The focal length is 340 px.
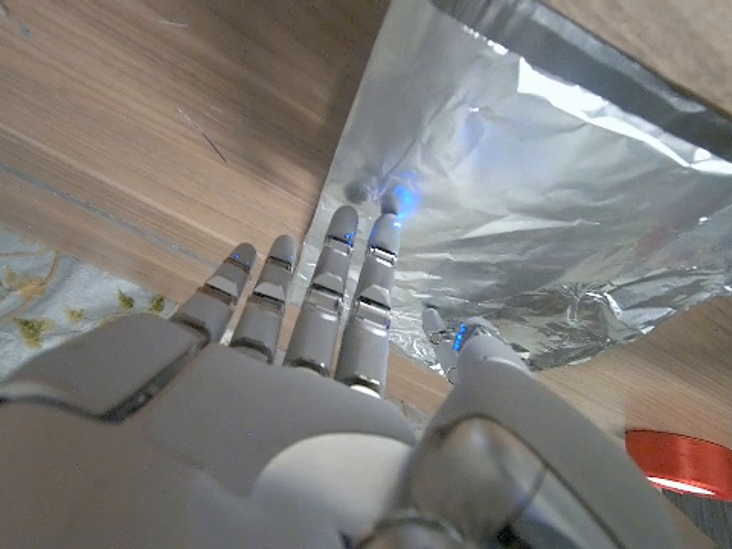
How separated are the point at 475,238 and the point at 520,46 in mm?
86

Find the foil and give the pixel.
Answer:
(554, 199)

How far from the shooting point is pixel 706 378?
0.281m

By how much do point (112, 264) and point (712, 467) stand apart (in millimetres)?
783

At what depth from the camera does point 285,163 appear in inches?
7.82

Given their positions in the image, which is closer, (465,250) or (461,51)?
(461,51)

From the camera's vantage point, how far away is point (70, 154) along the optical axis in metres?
0.253

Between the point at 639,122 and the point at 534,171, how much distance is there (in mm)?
33

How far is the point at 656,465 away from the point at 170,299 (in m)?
0.698

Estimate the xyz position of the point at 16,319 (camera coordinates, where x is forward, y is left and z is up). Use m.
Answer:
(0.467, 0.541, -0.064)

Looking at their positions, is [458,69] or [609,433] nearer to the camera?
[458,69]

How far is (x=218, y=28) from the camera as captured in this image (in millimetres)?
139

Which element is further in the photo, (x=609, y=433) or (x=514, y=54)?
(x=609, y=433)

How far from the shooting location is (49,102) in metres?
0.207

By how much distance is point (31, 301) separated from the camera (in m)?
0.481

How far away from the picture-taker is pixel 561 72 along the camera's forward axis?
0.408ft

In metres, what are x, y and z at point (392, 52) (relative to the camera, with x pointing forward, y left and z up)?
(0.127, -0.009, 0.074)

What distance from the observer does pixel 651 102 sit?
0.126 meters
